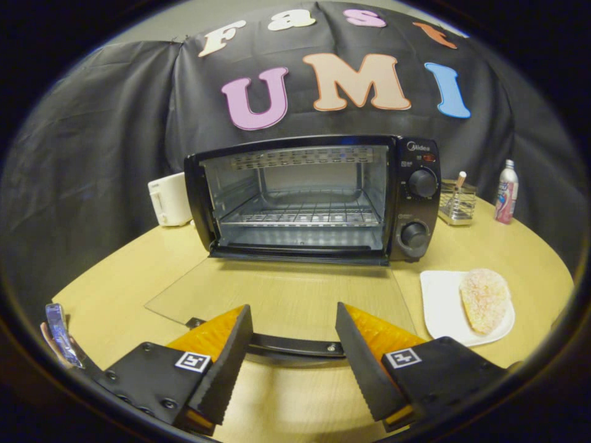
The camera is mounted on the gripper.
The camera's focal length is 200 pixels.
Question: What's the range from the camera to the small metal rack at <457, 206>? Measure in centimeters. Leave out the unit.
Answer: 35.8

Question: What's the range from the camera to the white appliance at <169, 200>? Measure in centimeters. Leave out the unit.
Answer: 47.1

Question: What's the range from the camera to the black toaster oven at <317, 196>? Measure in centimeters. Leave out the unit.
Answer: 44.0

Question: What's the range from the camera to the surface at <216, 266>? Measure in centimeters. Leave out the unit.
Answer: 30.2

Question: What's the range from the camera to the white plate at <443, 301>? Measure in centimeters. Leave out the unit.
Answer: 17.5

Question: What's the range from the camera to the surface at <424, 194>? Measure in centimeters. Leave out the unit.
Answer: 19.5

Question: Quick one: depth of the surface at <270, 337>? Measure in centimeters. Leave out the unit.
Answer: 13.9

